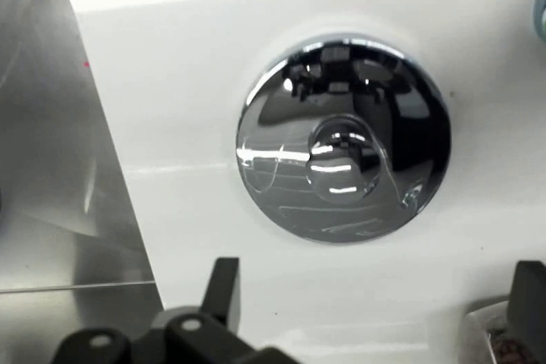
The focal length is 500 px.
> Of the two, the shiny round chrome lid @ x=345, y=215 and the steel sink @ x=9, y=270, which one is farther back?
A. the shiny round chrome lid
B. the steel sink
B
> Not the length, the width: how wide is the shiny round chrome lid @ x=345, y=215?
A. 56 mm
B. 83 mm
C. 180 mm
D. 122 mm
D
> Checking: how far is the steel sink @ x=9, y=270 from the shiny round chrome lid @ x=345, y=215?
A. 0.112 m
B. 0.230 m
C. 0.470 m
C
